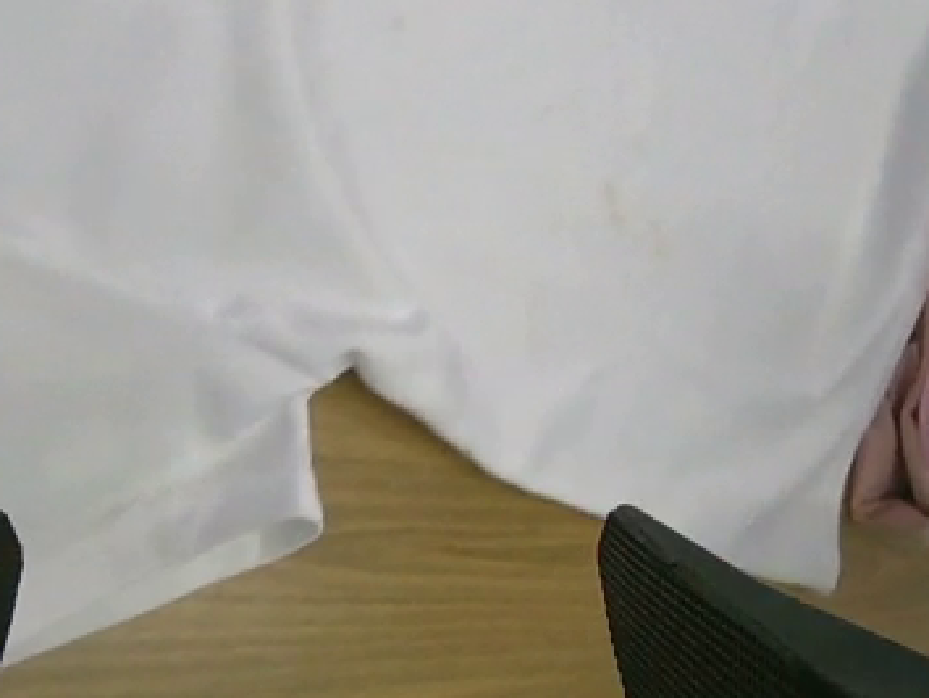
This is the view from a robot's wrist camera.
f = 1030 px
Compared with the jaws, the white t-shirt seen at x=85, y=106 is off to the left.
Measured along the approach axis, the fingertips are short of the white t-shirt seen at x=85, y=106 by 13.9 cm.
